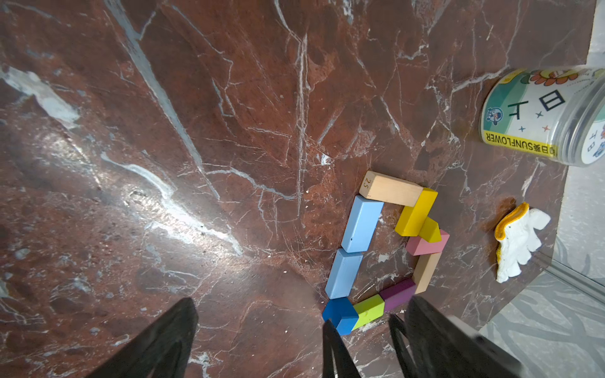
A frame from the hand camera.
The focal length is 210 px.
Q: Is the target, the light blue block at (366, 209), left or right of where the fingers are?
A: From what I can see, right.
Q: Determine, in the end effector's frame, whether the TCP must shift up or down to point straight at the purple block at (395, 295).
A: In the gripper's own frame, pointing straight at the purple block at (395, 295) requires the gripper to move down.
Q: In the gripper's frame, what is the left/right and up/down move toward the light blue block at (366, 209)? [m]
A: It's 0.068 m right and 0.031 m down.
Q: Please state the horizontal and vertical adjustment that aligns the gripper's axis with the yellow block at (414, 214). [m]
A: Move the gripper 0.138 m right and 0.055 m down.
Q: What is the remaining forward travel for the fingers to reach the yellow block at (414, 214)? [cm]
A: 15.4 cm from the fingertips.
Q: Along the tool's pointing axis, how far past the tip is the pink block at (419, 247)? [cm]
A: Roughly 16.0 cm.
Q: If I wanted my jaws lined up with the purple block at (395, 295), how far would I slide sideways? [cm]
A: Around 14.1 cm right.
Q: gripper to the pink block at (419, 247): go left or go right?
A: The pink block at (419, 247)? right.
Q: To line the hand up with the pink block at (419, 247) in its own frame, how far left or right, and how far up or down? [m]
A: The in-plane displacement from the gripper axis to the pink block at (419, 247) amounts to 0.159 m right and 0.109 m down.
